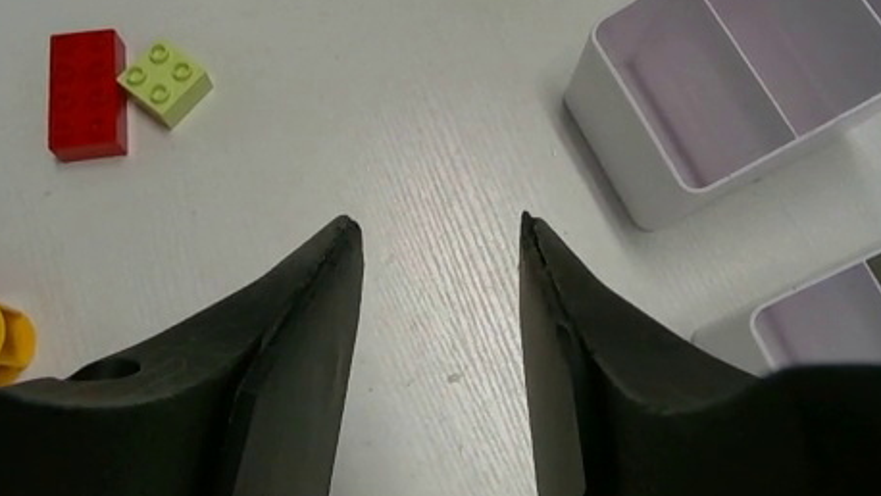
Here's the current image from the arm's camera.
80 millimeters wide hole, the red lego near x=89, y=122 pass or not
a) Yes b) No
a
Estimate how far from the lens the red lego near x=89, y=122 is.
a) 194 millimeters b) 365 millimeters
b
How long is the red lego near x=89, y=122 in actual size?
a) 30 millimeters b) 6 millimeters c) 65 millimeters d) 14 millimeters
c
